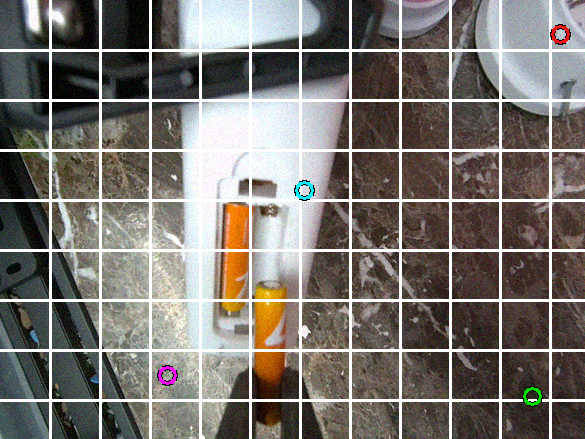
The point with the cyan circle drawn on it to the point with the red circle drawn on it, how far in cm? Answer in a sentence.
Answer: The point with the red circle drawn on it lies at a distance from the point with the cyan circle drawn on it of about 20.9 centimetres.
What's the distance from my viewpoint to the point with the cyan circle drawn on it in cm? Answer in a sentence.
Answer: Along the camera's viewing axis, the point with the cyan circle drawn on it is 9.0 centimetres out.
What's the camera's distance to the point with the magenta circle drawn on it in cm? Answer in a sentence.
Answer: From where the picture was taken, the point with the magenta circle drawn on it is about 20.0 centimetres away.
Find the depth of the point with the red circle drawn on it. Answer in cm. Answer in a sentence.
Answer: The point with the red circle drawn on it appears at a camera distance of 19.0 centimetres.
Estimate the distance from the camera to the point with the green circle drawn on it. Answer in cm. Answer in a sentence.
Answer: The z-distance from the camera to the point with the green circle drawn on it is 23.0 centimetres.
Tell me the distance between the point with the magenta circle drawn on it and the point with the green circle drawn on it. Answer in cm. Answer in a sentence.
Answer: The point with the green circle drawn on it lies at a distance from the point with the magenta circle drawn on it of about 28.0 centimetres.
